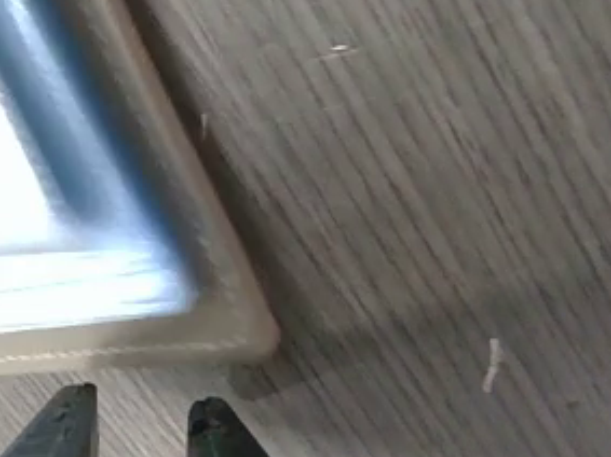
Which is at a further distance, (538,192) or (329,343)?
(329,343)

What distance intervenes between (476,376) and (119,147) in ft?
0.185

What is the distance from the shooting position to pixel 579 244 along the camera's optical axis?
11.1 centimetres

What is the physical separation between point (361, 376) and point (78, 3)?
0.065 m

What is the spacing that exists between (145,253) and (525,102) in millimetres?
48

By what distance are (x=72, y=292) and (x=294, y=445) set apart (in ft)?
0.155

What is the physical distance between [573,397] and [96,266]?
0.064 m

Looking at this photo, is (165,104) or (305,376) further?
(305,376)

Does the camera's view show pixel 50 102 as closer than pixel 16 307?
Yes

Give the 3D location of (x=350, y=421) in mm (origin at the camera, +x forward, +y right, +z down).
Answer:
(142, 6, 29)

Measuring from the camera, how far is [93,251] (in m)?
0.116

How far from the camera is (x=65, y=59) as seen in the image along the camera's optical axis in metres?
0.104

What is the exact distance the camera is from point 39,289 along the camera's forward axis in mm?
126

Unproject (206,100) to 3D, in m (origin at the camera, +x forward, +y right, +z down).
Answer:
(0.117, -0.013, -0.016)

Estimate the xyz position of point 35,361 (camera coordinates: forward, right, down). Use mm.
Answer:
(158, -47, 23)

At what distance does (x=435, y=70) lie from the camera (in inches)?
4.12

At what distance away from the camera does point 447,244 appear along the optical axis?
0.117 m

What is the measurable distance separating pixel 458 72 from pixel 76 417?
67 millimetres

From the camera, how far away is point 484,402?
13.1 centimetres

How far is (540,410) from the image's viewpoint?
5.03 inches

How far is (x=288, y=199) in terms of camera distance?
122 mm
